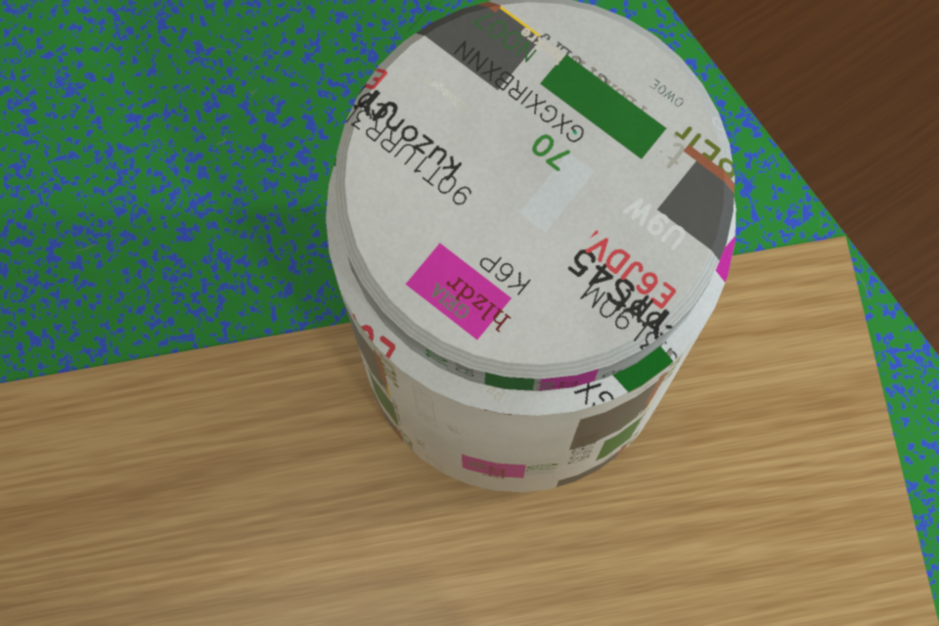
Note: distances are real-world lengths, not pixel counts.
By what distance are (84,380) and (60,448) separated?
17 mm

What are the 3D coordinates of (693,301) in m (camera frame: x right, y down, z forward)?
(0.037, -0.002, 0.277)

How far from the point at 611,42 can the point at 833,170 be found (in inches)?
41.53

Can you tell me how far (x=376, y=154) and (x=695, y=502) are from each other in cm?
15.3

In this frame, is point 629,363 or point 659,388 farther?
point 659,388

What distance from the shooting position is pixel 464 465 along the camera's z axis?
14.34 inches

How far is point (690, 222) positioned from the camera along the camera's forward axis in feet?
0.91

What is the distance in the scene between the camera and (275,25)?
427 mm

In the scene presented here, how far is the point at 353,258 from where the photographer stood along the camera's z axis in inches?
10.96

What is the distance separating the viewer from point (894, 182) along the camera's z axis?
1303 mm

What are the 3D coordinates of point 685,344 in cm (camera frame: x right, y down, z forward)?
(3.8, 0.6, 29.3)

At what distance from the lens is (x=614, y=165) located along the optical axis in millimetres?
280

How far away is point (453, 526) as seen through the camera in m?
0.40

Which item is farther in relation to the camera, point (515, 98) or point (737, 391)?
point (737, 391)

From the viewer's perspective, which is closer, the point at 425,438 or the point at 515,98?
the point at 515,98

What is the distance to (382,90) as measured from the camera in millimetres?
284
